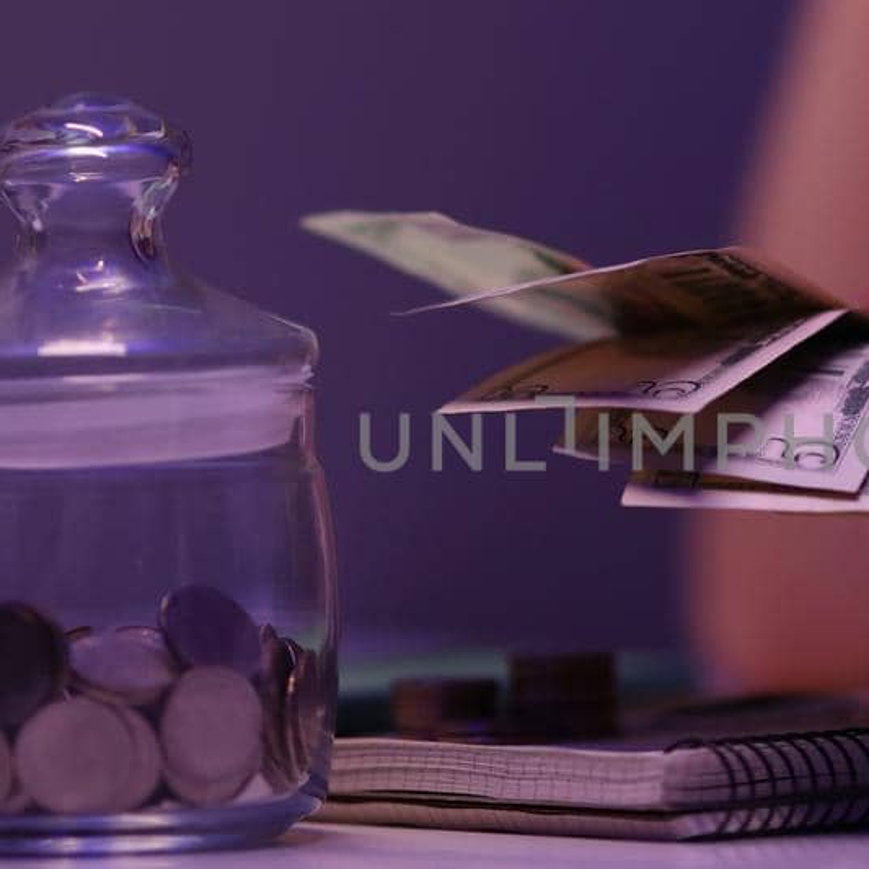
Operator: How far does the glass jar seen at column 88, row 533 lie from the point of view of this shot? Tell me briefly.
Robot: 74.7 cm from the camera.
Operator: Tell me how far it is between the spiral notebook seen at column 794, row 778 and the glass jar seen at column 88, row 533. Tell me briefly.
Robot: Just about 15.5 cm.
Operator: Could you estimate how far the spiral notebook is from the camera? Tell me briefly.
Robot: It's about 75.4 cm away.
